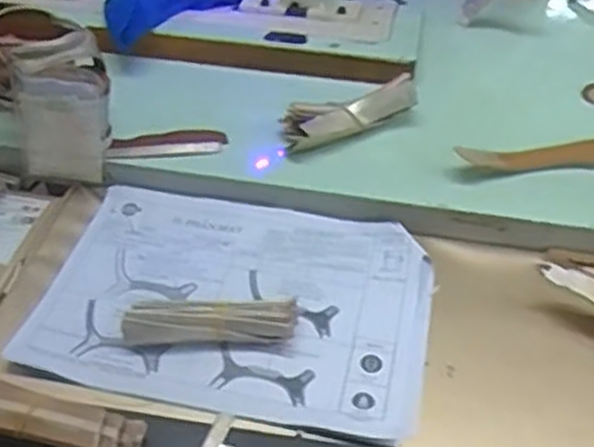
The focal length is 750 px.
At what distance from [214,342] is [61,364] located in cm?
11.5

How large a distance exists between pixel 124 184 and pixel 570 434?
0.434 metres

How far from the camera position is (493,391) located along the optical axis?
21.69 inches

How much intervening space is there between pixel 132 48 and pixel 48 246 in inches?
10.43

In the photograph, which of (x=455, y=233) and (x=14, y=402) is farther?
(x=455, y=233)

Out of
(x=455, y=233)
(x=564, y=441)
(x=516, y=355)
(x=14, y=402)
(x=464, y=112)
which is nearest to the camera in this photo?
(x=14, y=402)

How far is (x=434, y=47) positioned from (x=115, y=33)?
355mm

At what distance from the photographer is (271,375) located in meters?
0.553

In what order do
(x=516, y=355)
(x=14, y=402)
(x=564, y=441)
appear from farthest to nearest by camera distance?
(x=516, y=355) > (x=564, y=441) > (x=14, y=402)

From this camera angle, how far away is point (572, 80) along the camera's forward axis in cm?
88.2

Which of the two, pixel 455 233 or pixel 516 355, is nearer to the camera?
pixel 516 355

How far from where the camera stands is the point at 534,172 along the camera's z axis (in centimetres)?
69.2

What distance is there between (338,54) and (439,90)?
0.379 feet

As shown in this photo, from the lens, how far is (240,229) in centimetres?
66.9

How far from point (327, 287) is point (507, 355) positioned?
0.491 ft

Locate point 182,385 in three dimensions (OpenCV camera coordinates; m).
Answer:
(-0.085, 0.120, 0.552)

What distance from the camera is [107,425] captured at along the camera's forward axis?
0.449 meters

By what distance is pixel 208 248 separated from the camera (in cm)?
64.6

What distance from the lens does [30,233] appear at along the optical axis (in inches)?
25.90

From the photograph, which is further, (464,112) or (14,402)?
(464,112)

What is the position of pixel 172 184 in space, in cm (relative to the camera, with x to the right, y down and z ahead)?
(-11.7, -3.7, 70.1)

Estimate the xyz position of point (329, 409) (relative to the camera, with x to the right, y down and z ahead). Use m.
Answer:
(0.023, 0.132, 0.534)

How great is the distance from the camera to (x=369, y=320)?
1.944 feet
